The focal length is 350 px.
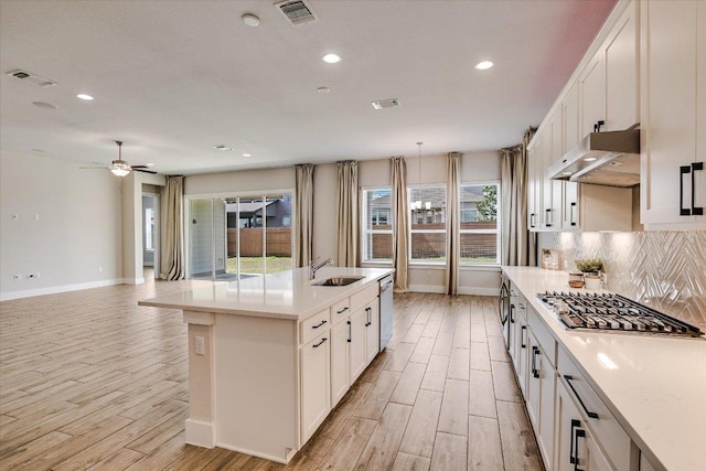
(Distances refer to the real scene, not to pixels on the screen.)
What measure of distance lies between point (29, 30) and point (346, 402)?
3.82 m

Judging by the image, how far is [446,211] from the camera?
287 inches

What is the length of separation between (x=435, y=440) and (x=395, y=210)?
5.65 m

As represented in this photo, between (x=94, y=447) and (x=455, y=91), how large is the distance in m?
4.45

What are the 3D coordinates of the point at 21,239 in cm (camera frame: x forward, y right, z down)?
(716, -673, 9)

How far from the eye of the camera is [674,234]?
1.91 meters

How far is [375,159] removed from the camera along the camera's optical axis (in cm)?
784

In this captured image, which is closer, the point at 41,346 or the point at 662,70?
the point at 662,70

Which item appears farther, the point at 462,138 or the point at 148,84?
the point at 462,138

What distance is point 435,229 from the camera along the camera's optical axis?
25.1ft

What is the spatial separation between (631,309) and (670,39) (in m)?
1.43

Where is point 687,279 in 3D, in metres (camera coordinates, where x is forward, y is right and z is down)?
(1.77, 1.68, 0.22)

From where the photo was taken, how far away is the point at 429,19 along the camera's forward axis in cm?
264

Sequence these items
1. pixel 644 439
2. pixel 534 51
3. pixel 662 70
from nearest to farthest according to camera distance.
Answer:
pixel 644 439, pixel 662 70, pixel 534 51

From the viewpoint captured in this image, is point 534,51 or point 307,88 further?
point 307,88

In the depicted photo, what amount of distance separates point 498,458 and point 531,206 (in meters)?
3.21

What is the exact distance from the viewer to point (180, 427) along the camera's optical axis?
8.05ft

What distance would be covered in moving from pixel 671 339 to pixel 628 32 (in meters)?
1.47

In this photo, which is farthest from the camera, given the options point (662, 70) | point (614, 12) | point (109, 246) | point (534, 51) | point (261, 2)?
point (109, 246)

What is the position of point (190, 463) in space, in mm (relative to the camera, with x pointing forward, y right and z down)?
(2057, -949, 1332)

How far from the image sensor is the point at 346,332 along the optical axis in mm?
2766

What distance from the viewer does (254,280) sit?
126 inches

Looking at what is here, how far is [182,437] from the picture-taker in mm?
2328
